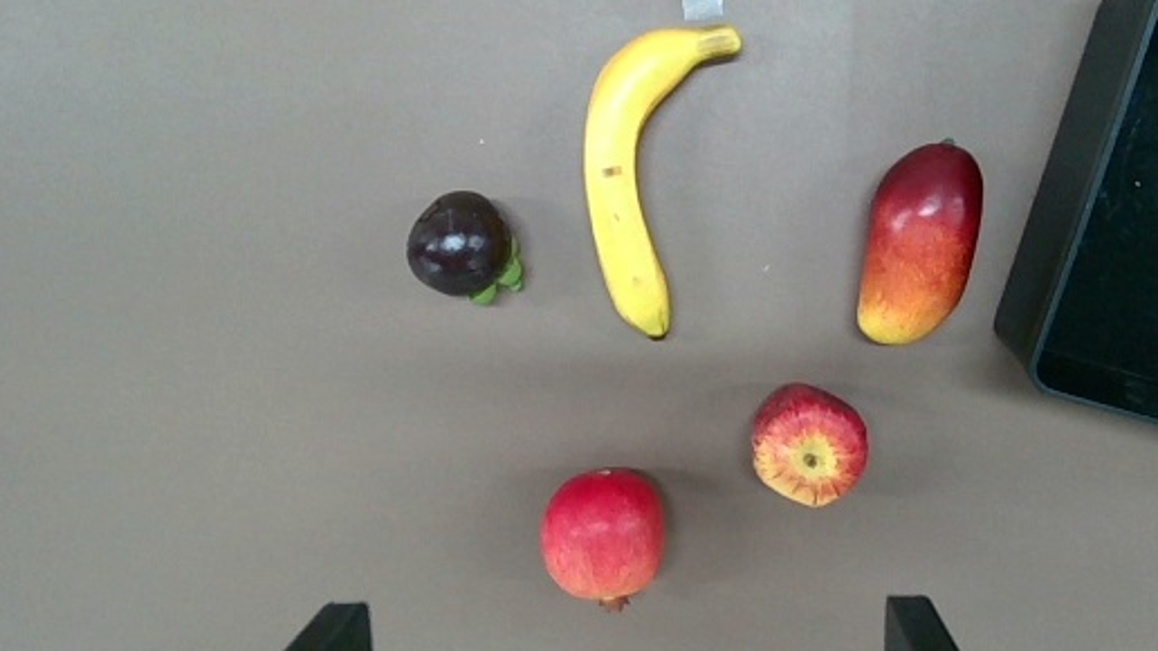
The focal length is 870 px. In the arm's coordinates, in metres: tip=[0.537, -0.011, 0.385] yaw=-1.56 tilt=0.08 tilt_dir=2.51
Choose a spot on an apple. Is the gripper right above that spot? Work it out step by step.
Apple: pixel (813, 445)
Where the gripper would land: (704, 293)
Offset right in the picture ~ 0.063 m
Offset up in the picture ~ -0.079 m
Picture right, in the arm's axes = (cos(yaw), sin(yaw)) = (cos(-1.56), sin(-1.56)) = (0.011, -1.000)
Picture up, in the arm's axes = (-sin(yaw), cos(yaw)) = (1.000, 0.011)
Move = offset right * picture right + offset up * picture up = 0.063 * (0.011, -1.000) + (-0.079) * (1.000, 0.011) = (-0.078, -0.064) m
Goal = tip + move = (0.537, -0.011) + (-0.078, -0.064) = (0.459, -0.075) m
Length of the move = sqrt((-0.078)**2 + (-0.064)**2) = 0.101 m
Lined up (within 0.02 m)? 0.101 >= 0.02, so no
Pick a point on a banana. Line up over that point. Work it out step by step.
Banana: pixel (622, 178)
Where the gripper would land: (704, 293)
Offset right in the picture ~ -0.044 m
Offset up in the picture ~ 0.073 m
Picture right, in the arm's axes = (cos(yaw), sin(yaw)) = (cos(-1.56), sin(-1.56)) = (0.011, -1.000)
Picture up, in the arm's axes = (-sin(yaw), cos(yaw)) = (1.000, 0.011)
Move = offset right * picture right + offset up * picture up = -0.044 * (0.011, -1.000) + 0.073 * (1.000, 0.011) = (0.073, 0.045) m
Goal = tip + move = (0.537, -0.011) + (0.073, 0.045) = (0.610, 0.034) m
Length of the move = sqrt(0.073**2 + 0.045**2) = 0.086 m
Lined up to begin with (within 0.02 m)? 0.086 >= 0.02, so no
